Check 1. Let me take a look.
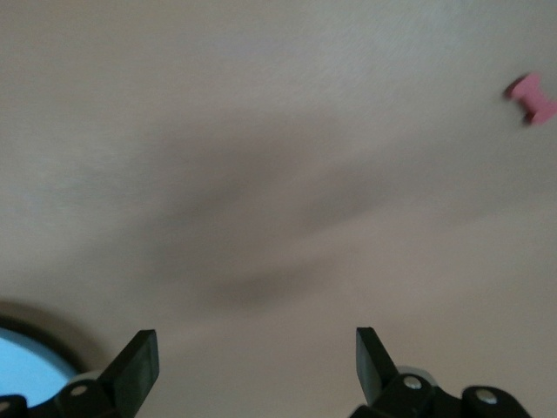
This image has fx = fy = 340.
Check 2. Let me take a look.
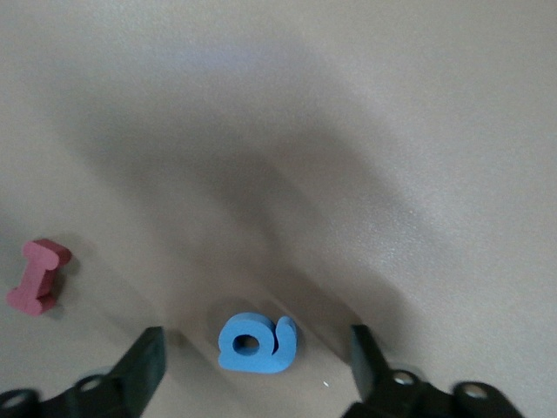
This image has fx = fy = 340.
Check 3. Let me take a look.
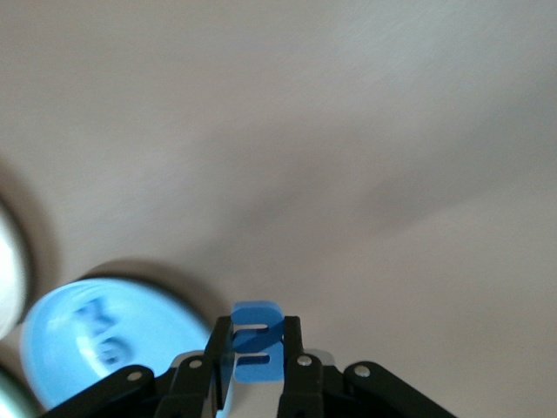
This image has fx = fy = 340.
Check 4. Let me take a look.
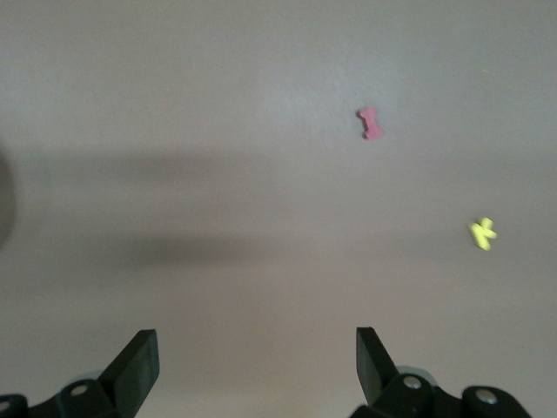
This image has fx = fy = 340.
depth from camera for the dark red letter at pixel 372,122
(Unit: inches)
13.4 inches.
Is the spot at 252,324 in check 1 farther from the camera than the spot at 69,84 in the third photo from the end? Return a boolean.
True
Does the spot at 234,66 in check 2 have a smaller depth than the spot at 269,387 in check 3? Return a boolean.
True
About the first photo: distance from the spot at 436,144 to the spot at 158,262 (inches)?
8.8 inches.
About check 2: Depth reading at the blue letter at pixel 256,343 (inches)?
5.8 inches.
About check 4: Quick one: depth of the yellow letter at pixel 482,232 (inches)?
14.8 inches.
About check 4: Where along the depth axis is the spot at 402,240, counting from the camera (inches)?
14.9 inches.
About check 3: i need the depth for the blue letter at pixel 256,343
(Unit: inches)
5.9 inches.
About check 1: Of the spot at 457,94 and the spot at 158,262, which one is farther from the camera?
The spot at 158,262.
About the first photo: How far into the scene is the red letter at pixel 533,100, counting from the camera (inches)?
8.8 inches.
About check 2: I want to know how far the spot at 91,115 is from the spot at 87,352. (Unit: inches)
4.2 inches.
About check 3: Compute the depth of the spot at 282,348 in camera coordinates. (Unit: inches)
6.0 inches.
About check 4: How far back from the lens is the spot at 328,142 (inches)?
13.6 inches.
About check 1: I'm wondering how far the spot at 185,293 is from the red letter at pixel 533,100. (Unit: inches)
11.3 inches.
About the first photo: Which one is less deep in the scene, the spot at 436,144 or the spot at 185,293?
The spot at 436,144.
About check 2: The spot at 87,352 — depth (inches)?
6.1 inches.
